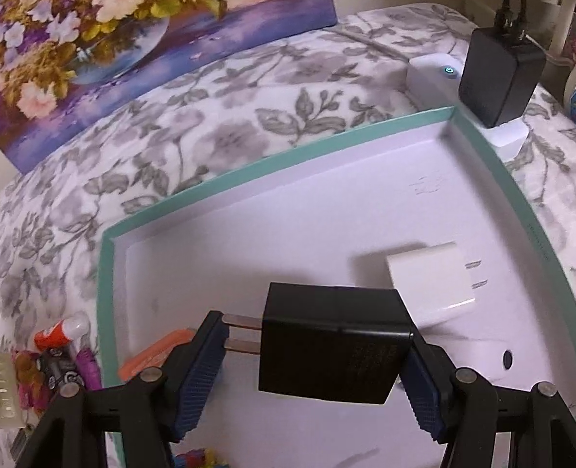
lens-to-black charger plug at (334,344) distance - 3.7 inches.
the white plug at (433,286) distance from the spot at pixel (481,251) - 2.3 inches.
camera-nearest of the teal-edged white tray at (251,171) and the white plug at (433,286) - The white plug.
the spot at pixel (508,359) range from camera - 4.0 inches.
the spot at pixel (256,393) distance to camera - 6.3 inches.
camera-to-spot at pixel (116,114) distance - 13.6 inches.
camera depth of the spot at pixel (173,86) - 13.1 inches.
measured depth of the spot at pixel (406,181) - 7.7 inches.
